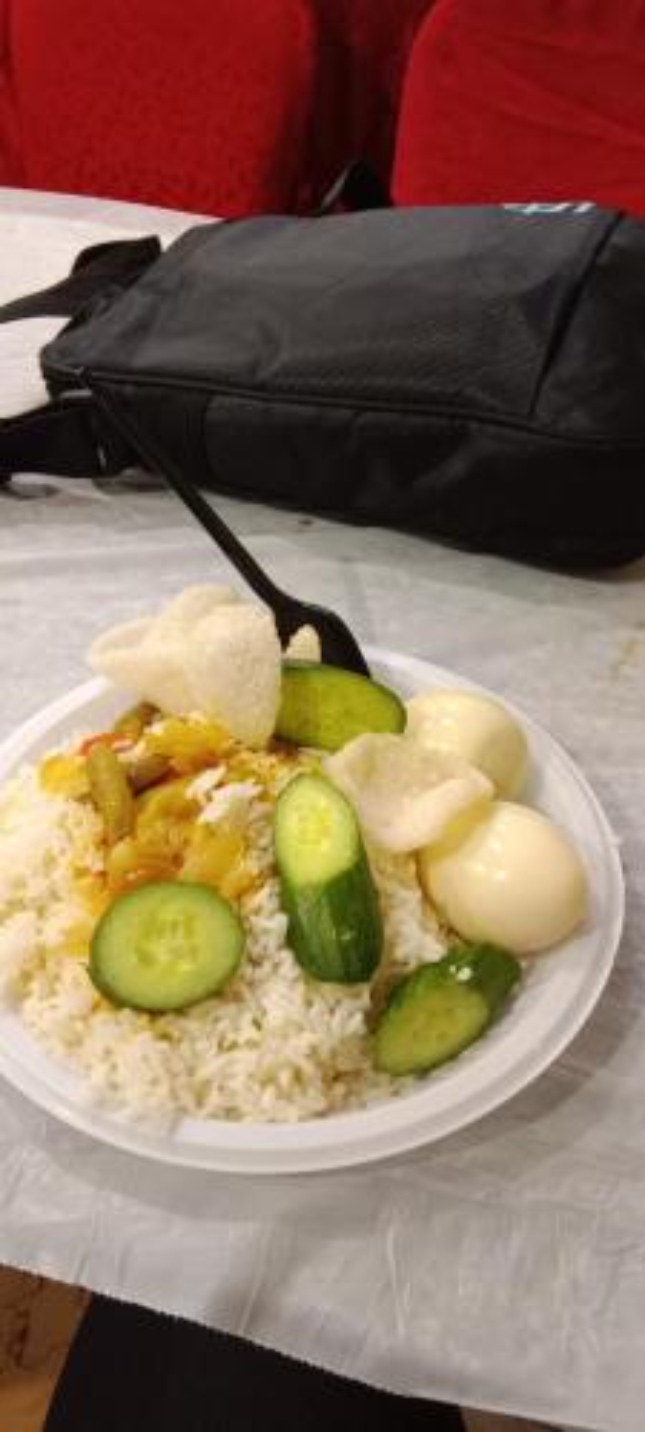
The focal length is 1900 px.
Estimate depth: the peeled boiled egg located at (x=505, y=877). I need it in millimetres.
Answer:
Approximately 610 millimetres.
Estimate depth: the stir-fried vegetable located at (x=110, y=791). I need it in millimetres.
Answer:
Approximately 631 millimetres.
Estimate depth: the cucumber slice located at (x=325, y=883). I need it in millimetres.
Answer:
Approximately 589 millimetres.
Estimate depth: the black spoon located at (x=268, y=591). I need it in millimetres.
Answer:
Approximately 742 millimetres.
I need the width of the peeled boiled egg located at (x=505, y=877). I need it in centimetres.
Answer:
Around 4.5 centimetres across.
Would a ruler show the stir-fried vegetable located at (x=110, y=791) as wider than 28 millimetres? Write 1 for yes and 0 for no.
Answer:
0
